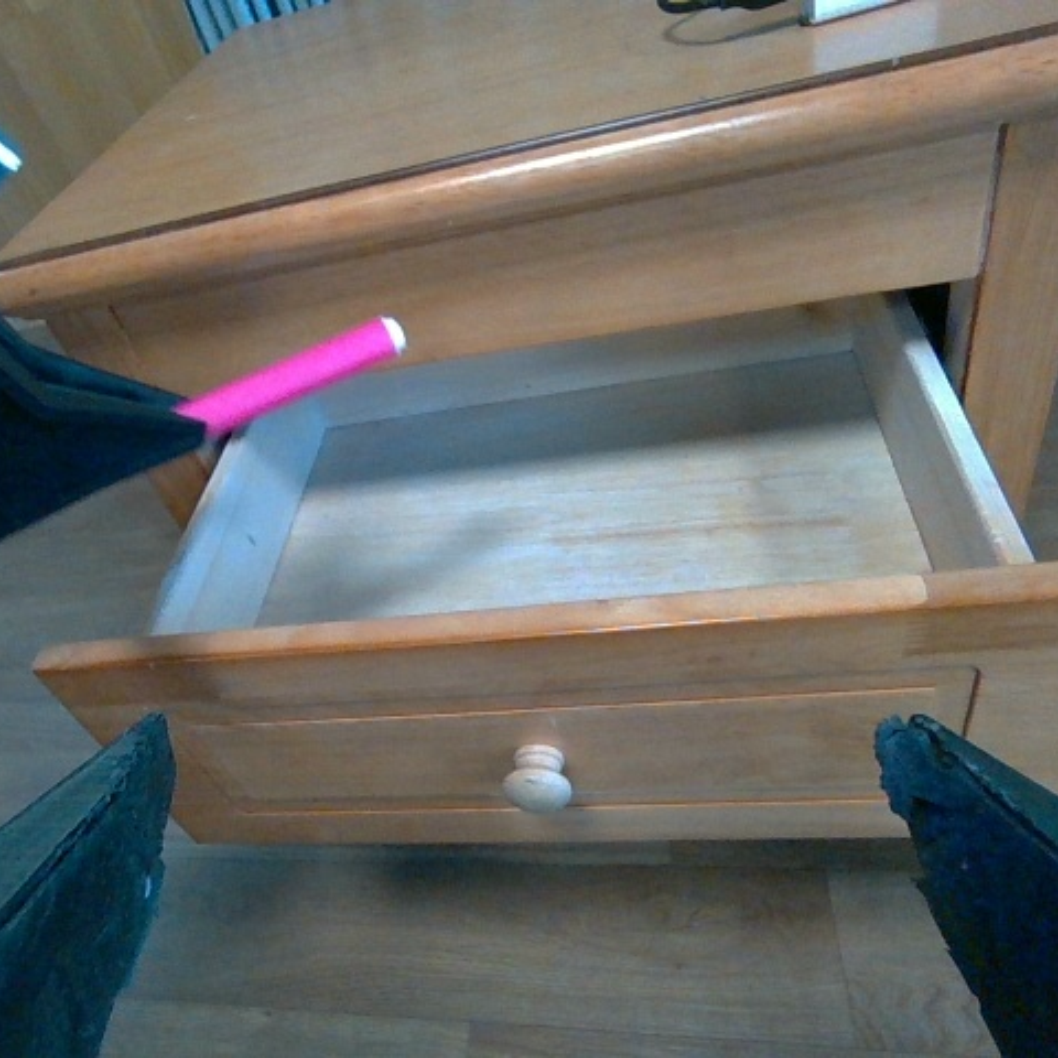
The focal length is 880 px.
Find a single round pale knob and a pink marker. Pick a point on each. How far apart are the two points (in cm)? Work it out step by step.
Single round pale knob: at (536, 776), depth ≈ 32.2 cm
Pink marker: at (292, 375), depth ≈ 31.3 cm
Difference in the image plane ≈ 17.0 cm
Depth difference = 32.2 − 31.3 = 0.9 cm
Straight-line distance = √(difference in the image plane² + depth difference²) = √(17.0² + 0.9²) = 17.0 cm
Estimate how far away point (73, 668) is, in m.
0.338
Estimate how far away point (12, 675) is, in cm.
99.4
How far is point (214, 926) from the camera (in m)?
0.697
